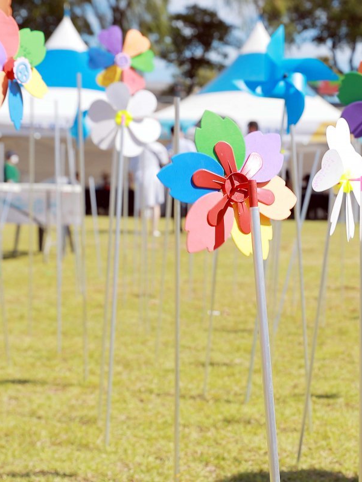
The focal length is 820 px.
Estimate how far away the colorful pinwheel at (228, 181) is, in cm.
151.2
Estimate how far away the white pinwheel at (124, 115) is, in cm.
313.1
